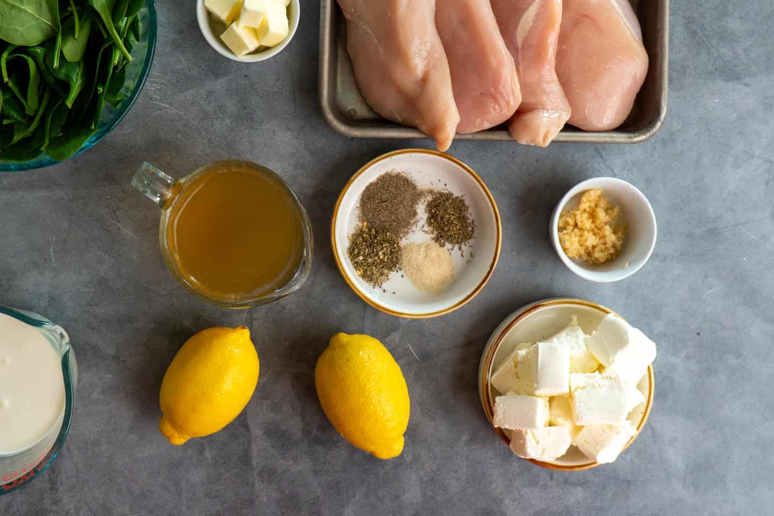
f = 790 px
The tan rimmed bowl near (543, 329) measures 12.4 cm across.
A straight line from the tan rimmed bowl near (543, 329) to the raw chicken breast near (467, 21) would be 23.6 cm long.
